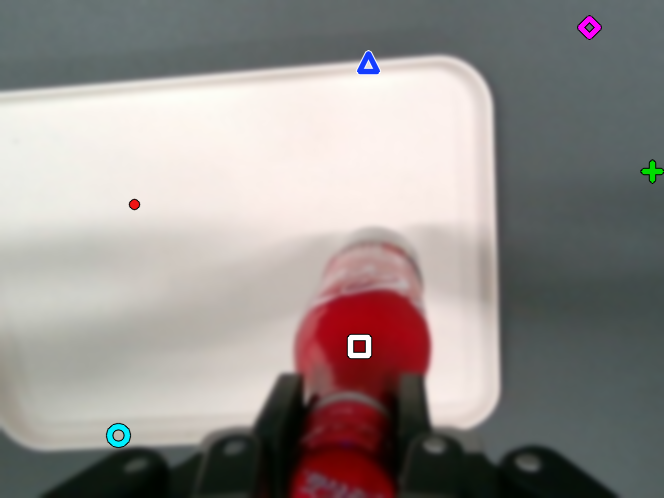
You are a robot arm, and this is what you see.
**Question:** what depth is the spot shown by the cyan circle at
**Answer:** About 44.4 cm

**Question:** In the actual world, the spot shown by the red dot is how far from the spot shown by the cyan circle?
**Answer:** About 18.8 cm

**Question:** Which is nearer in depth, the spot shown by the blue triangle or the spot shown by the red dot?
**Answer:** The spot shown by the blue triangle

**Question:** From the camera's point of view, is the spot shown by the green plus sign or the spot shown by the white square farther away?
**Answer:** The spot shown by the green plus sign

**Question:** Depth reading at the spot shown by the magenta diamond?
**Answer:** About 32.1 cm

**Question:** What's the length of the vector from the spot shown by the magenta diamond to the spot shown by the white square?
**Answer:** About 27.2 cm

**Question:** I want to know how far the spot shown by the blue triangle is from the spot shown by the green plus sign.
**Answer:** About 20.4 cm

